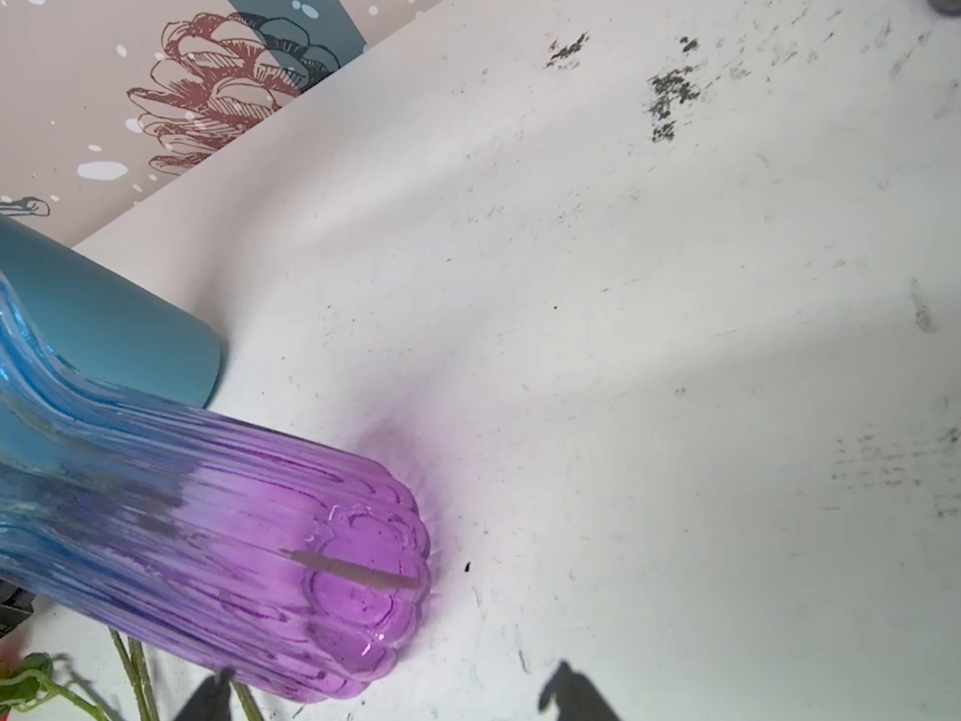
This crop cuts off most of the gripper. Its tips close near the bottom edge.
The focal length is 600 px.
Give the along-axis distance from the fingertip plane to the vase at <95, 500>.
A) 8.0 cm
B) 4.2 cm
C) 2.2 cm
A

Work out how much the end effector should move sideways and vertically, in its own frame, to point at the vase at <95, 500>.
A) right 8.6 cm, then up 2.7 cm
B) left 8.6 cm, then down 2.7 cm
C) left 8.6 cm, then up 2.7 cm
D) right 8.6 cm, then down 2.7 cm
B

